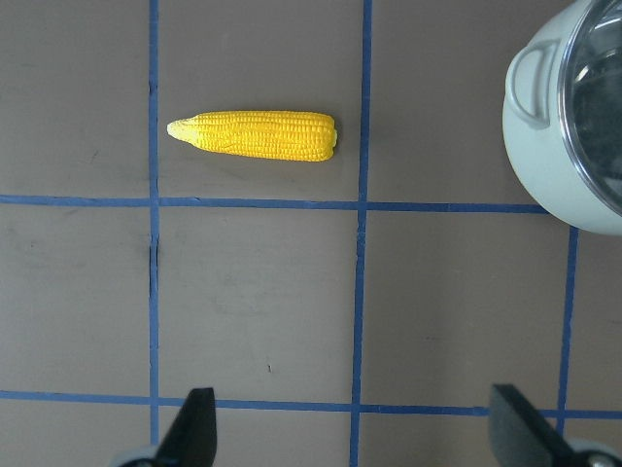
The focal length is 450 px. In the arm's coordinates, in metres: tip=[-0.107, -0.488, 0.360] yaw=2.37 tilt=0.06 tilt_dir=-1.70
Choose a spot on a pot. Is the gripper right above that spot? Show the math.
Pot: at (562, 106)
Spot straight below the gripper: (335, 266)
Offset right in the image ≈ 0.185 m
Offset up in the image ≈ 0.149 m
Image right, in the arm's axes = (cos(yaw), sin(yaw)) = (cos(2.37), sin(2.37)) = (-0.717, 0.697)
Image up, in the arm's axes = (-sin(yaw), cos(yaw)) = (-0.697, -0.717)
Move = offset right × image right + offset up × image up = 0.185 × (-0.717, 0.697) + 0.149 × (-0.697, -0.717) = (-0.236, 0.022) m
Target = tip + move = (-0.107, -0.488) + (-0.236, 0.022) = (-0.343, -0.466) m
Length of the move = √((-0.236)² + 0.022²) = 0.237 m
Lined up (within 0.02 m)? 0.237 ≥ 0.02, so no
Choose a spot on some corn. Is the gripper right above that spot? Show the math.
Corn: at (284, 135)
Spot straight below the gripper: (335, 266)
Offset right in the image ≈ -0.053 m
Offset up in the image ≈ 0.142 m
Image right, in the arm's axes = (cos(yaw), sin(yaw)) = (cos(2.37), sin(2.37)) = (-0.717, 0.697)
Image up, in the arm's axes = (-sin(yaw), cos(yaw)) = (-0.697, -0.717)
Move = offset right × image right + offset up × image up = -0.053 × (-0.717, 0.697) + 0.142 × (-0.697, -0.717) = (-0.061, -0.139) m
Target = tip + move = (-0.107, -0.488) + (-0.061, -0.139) = (-0.168, -0.627) m
Length of the move = √((-0.061)² + (-0.139)²) = 0.152 m
Lined up (within 0.02 m)? 0.152 ≥ 0.02, so no
